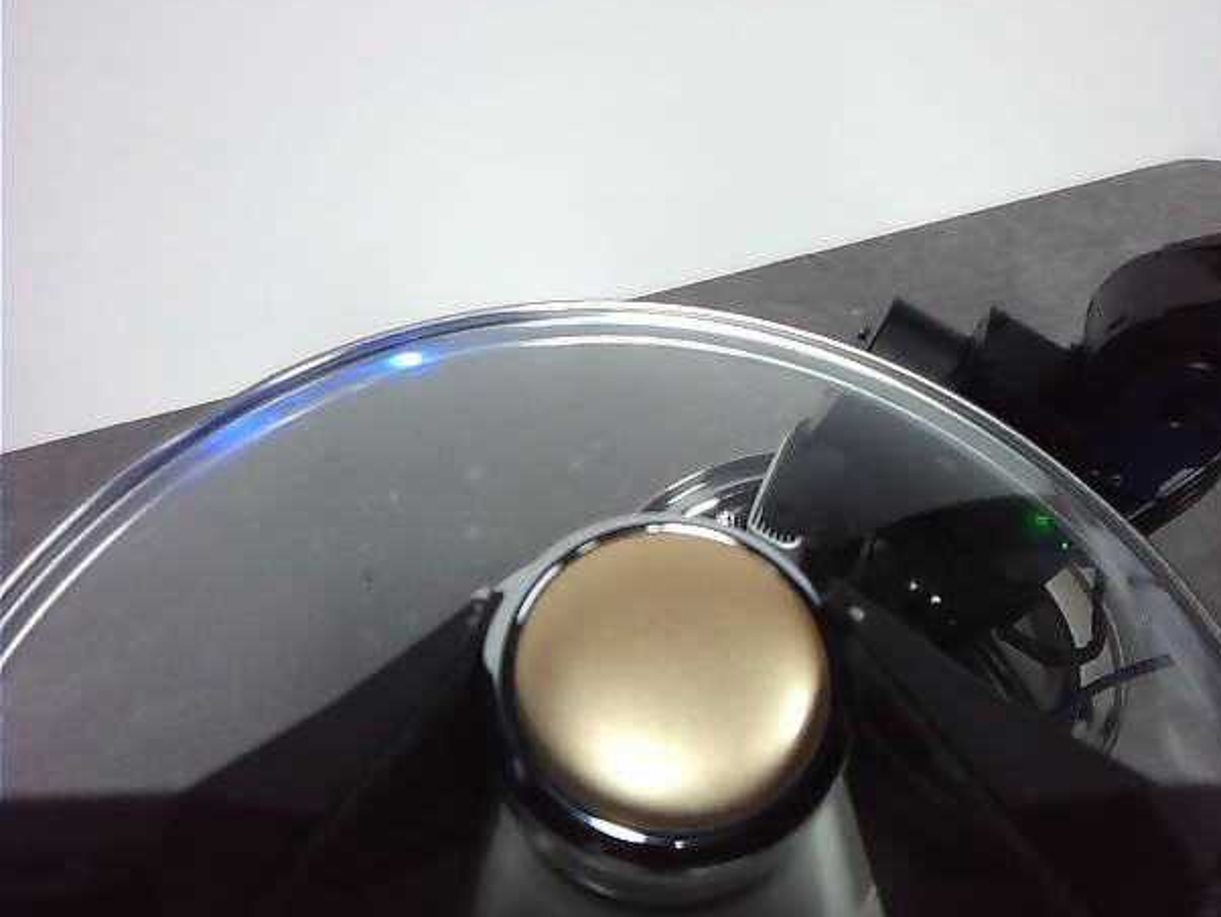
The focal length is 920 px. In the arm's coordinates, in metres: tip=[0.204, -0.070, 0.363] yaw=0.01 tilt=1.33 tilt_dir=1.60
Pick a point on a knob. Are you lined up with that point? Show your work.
Knob: at (668, 680)
Where the gripper would land if lowered straight down: (664, 617)
Error right in the image ≈ 0.002 m
Error up in the image ≈ -0.026 m
Image right, in the arm's axes = (cos(yaw), sin(yaw)) = (cos(0.01), sin(0.01)) = (1.000, 0.010)
Image up, in the arm's axes = (-sin(yaw), cos(yaw)) = (-0.010, 1.000)
Move = error right × image right + error up × image up = 0.002 × (1.000, 0.010) + (-0.026) × (-0.010, 1.000) = (0.002, -0.026) m
New position = tip + move = (0.204, -0.070) + (0.002, -0.026) = (0.206, -0.096) m
Distance to move = √(0.002² + (-0.026)²) = 0.026 m
Lined up (within 0.02 m)? 0.026 ≥ 0.02, so no
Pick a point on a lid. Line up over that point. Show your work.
Lid: at (368, 494)
Where the gripper would land if lowered straight down: (664, 617)
Error right in the image ≈ -0.063 m
Error up in the image ≈ 0.057 m
Image right, in the arm's axes = (cos(yaw), sin(yaw)) = (cos(0.01), sin(0.01)) = (1.000, 0.010)
Image up, in the arm's axes = (-sin(yaw), cos(yaw)) = (-0.010, 1.000)
Move = error right × image right + error up × image up = -0.063 × (1.000, 0.010) + 0.057 × (-0.010, 1.000) = (-0.064, 0.056) m
New position = tip + move = (0.204, -0.070) + (-0.064, 0.056) = (0.140, -0.014) m
Distance to move = √((-0.064)² + 0.056²) = 0.085 m
Lined up to begin with (within 0.02 m)? 0.085 ≥ 0.02, so no
